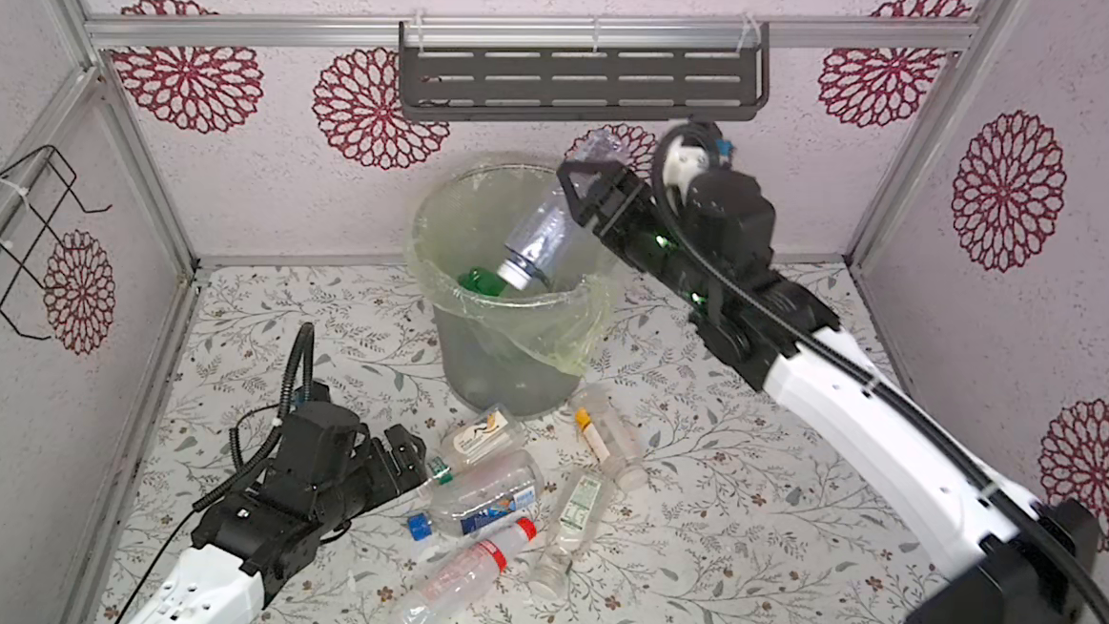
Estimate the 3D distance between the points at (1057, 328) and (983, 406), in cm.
16.3
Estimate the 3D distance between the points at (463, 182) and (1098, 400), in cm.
78.5
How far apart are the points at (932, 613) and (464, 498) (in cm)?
58.0
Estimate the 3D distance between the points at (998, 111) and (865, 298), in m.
0.38
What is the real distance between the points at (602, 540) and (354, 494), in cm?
37.6
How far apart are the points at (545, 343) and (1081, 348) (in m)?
0.62
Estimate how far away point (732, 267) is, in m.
0.56
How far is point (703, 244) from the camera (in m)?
0.57
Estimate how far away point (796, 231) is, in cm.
125.5
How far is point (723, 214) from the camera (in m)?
0.54
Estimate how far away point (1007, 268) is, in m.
0.94
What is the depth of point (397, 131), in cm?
108.5
